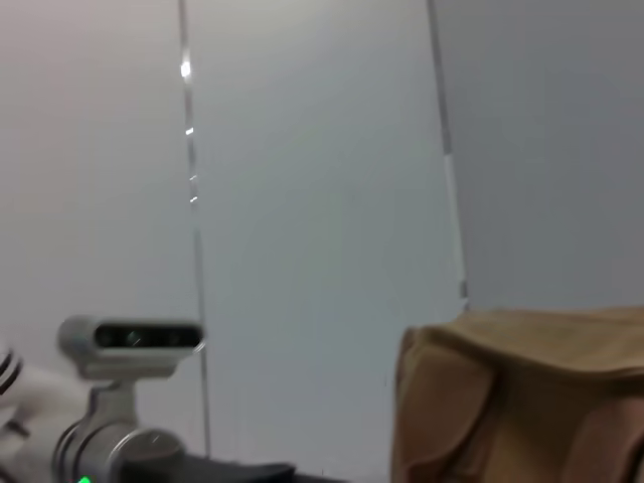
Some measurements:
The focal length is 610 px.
The vector from the grey wall located at (322, 150) to the spot at pixel (294, 422) has a length of 39.2 cm.
The distance from the camera to the grey wall located at (322, 150) comes out to 90.0 cm.
The spot at pixel (487, 195) is at a depth of 91.9 cm.
Looking at the spot at pixel (342, 33) and the spot at pixel (31, 289), what sits nearer the lens is the spot at pixel (31, 289).
The Euclidean distance from the spot at pixel (342, 33) to the spot at pixel (266, 61) measures 13.3 cm.
The estimated distance from the spot at pixel (256, 17) to the spot at pixel (487, 195) is 42.7 cm.
